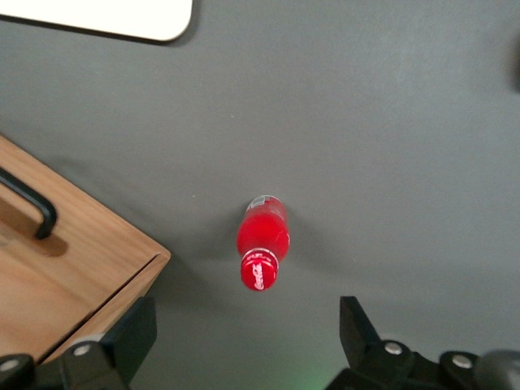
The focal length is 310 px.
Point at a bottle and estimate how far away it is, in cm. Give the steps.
Location: (262, 237)
Edges: (236, 242), (289, 242)
Span in the image = 289 - 236 = 53 px
Real span ≈ 4.9 cm
Distance = focal length * real span / span in the image = 310 * 4.9 / 53 = 28.7 cm
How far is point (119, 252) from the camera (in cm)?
34.1
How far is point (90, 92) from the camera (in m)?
0.386
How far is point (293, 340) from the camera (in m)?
0.448
